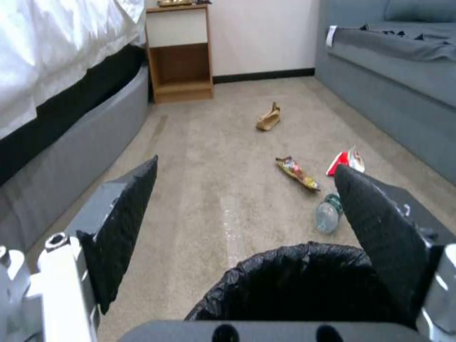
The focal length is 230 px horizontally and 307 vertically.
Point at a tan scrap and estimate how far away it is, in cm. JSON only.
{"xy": [269, 118], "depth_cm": 117.0}
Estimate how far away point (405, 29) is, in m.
1.02
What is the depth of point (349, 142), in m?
1.02
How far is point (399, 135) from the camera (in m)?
0.96
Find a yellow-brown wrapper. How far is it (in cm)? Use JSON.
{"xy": [297, 173], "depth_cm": 85.0}
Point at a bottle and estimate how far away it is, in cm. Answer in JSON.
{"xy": [328, 214], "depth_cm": 60.6}
